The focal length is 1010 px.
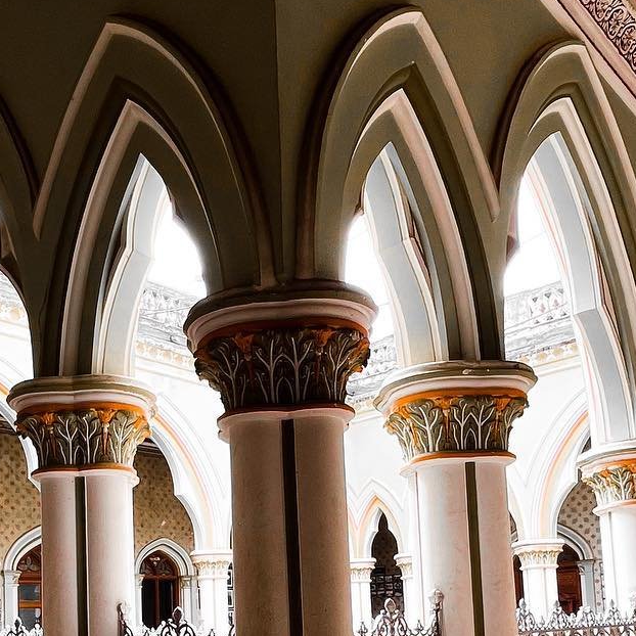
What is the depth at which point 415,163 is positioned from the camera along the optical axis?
4412 millimetres

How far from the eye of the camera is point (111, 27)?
4116 millimetres

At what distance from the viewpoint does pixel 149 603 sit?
17524mm

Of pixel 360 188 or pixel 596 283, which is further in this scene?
pixel 596 283

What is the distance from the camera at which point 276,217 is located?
135 inches

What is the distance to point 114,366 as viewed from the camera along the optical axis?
467 centimetres

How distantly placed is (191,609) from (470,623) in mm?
11693

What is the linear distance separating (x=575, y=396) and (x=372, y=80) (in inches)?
339

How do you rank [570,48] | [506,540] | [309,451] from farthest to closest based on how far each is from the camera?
[570,48]
[506,540]
[309,451]

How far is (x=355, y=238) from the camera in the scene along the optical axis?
1164cm

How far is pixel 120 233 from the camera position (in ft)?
15.2

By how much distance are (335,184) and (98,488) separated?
72.3 inches

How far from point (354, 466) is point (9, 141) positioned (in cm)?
938

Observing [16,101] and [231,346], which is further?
[16,101]

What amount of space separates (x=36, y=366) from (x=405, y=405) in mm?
1686

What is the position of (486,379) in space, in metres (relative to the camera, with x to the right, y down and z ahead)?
(0.72, 0.27, 4.31)

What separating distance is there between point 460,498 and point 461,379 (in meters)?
0.50

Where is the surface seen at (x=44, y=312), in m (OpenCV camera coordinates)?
(-1.25, -0.02, 4.60)

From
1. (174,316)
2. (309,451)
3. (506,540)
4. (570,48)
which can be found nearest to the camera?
(309,451)

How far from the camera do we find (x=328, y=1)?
3.67 meters

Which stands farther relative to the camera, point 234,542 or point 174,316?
point 174,316

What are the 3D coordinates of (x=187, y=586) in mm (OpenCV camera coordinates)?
(-2283, 4701, 17496)

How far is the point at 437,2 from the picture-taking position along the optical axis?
14.4 ft
